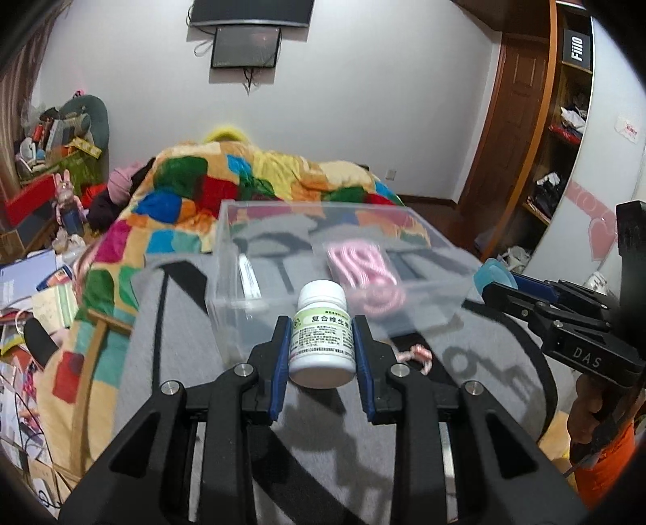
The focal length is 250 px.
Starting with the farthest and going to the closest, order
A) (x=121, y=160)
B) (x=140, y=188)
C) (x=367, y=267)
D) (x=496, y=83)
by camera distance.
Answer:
1. (x=496, y=83)
2. (x=121, y=160)
3. (x=140, y=188)
4. (x=367, y=267)

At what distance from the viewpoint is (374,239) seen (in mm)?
347

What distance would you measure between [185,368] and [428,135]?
225.1 cm

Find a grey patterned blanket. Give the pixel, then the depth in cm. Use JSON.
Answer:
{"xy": [498, 370], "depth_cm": 20.4}

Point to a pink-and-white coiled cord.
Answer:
[363,271]

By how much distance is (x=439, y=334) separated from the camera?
24.6cm

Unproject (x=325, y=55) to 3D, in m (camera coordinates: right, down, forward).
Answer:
(0.014, -1.343, 1.215)

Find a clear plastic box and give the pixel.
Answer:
[230,250]

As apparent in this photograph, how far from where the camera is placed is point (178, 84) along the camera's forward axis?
1054 mm

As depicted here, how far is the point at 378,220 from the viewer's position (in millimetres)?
333

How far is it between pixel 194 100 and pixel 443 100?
1.918 metres

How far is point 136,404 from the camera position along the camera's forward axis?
0.427 feet

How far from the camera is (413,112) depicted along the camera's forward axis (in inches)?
64.41

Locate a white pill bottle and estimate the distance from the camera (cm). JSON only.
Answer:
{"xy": [322, 339], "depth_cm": 9.5}

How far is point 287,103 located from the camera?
1.387m

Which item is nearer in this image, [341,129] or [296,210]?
[296,210]

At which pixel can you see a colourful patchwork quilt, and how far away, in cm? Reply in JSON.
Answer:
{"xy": [194, 190], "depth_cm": 58.6}

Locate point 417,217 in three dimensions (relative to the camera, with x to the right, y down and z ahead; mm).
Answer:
(130, -60, 322)

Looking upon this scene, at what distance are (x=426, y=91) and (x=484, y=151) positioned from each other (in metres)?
0.813

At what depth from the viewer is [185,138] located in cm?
130.9

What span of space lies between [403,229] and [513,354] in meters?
0.236

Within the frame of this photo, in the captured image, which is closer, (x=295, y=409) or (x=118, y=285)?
(x=295, y=409)
